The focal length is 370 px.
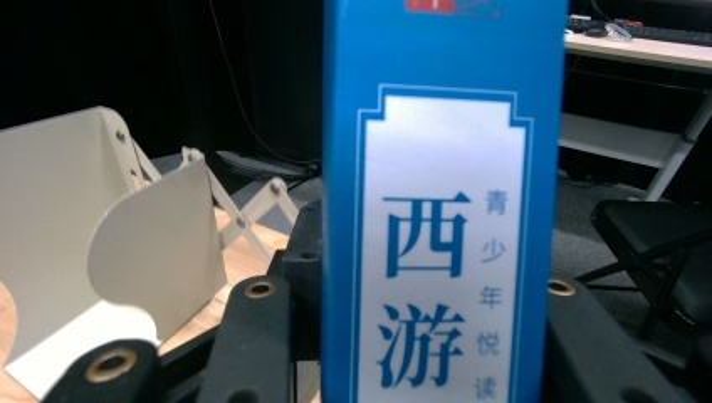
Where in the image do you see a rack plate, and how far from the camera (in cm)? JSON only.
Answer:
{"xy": [108, 244], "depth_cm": 21.7}

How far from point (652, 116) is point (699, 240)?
1.125 metres

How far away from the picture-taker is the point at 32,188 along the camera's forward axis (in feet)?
0.870

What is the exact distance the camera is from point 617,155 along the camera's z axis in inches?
61.92

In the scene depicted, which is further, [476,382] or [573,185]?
[573,185]

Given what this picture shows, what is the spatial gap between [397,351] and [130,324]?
342 mm

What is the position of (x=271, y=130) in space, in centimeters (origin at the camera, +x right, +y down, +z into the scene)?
(-40.5, -34.3, 175.7)

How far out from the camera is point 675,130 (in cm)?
149.4

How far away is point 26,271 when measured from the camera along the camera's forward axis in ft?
0.911

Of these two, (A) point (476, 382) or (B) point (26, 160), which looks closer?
(A) point (476, 382)

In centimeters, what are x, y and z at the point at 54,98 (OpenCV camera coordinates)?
(-101.3, -34.8, 122.0)

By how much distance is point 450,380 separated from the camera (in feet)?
0.199

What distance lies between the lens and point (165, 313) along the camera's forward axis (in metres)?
0.279

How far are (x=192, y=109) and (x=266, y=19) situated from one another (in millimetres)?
479

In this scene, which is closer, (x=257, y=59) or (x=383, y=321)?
(x=383, y=321)

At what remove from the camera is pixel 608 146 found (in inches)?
62.08

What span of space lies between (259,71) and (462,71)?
1.719 m

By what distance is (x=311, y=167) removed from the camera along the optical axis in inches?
69.63
